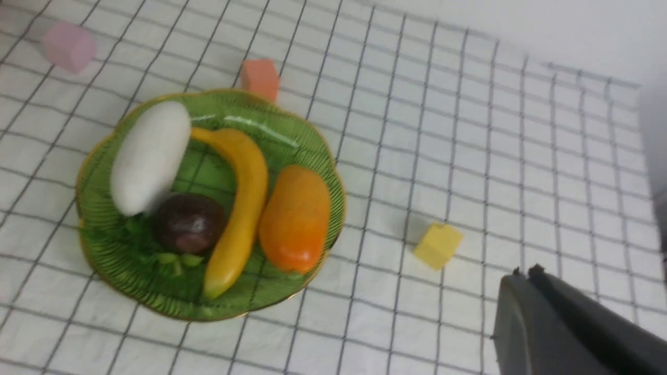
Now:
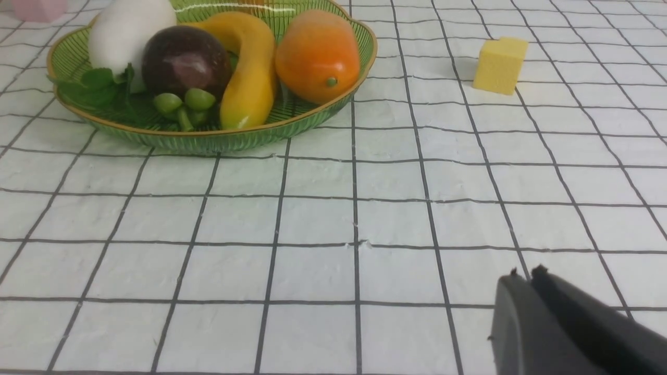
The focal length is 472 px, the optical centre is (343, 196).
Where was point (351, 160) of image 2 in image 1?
[294, 326]
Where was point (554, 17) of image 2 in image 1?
[512, 172]
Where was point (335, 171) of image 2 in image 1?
[279, 336]
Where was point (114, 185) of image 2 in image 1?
[114, 320]
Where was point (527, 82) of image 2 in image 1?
[455, 258]
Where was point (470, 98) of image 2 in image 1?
[405, 267]
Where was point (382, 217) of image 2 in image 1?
out of view
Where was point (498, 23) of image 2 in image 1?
[462, 170]
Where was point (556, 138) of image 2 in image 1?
[449, 332]
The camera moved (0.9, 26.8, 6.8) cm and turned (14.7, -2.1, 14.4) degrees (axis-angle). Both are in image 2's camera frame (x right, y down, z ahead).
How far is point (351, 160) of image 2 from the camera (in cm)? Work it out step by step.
Same point in image 1: (294, 326)
Lens distortion: small
Corrected for the turn = (294, 326) rotated by (-14.7, 2.1, -14.4) degrees = (361, 475)
Disparity in y = 475 − 160 = 315 px
Pixels from centre = 475 − 196 = 279 px
Depth = (focal length × move down − pixels from centre × move ahead) / disparity = (472 × 26.8 − 279 × 6.8) / 315 = (12649.6 − 1897.2) / 315 = 10752.4 / 315 = 34.1 cm
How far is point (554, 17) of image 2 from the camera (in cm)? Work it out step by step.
Same point in image 1: (512, 172)
Lens distortion: small
Corrected for the turn = (512, 172) rotated by (-14.7, 2.1, -14.4) degrees = (537, 249)
Disparity in y = 249 − 17 = 232 px
Pixels from centre = 249 − 196 = 53 px
Depth = (focal length × move down − pixels from centre × move ahead) / disparity = (472 × 26.8 − 53 × 6.8) / 232 = (12649.6 − 360.4) / 232 = 12289.2 / 232 = 53.0 cm
